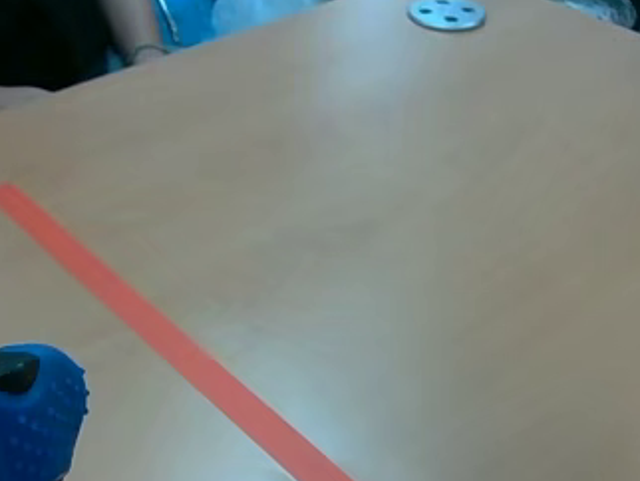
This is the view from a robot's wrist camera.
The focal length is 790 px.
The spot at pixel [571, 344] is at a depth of 43.7 cm.
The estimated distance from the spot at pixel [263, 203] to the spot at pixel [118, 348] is 15.8 cm.
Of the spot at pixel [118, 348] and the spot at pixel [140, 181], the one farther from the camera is the spot at pixel [140, 181].
